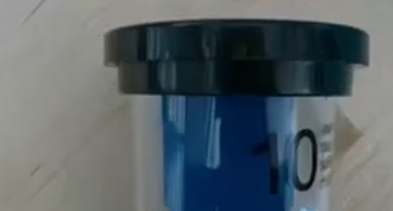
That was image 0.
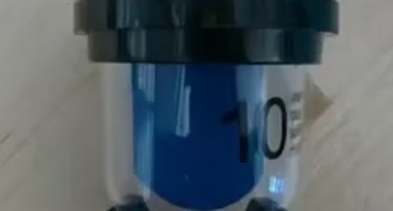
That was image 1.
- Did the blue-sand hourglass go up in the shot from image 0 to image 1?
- yes
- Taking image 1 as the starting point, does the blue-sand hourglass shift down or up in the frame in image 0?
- down
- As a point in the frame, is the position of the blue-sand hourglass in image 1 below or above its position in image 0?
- above
